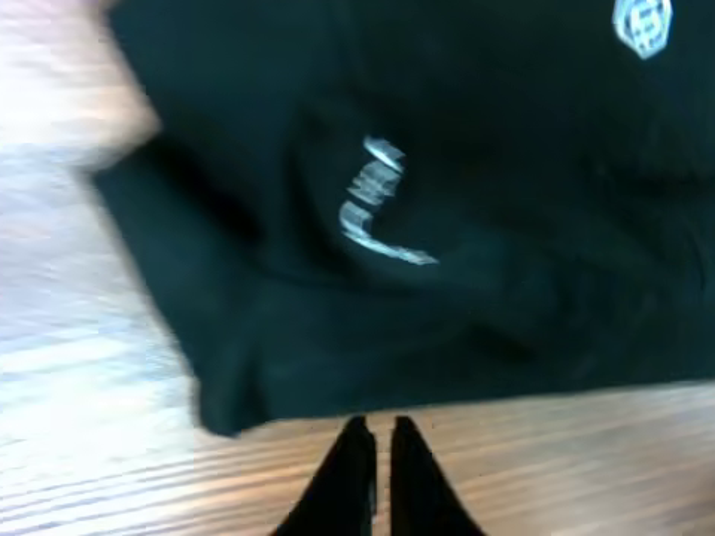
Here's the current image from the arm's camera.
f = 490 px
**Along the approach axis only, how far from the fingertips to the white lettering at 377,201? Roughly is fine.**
3 in

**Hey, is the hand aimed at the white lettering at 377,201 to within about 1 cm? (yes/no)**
no

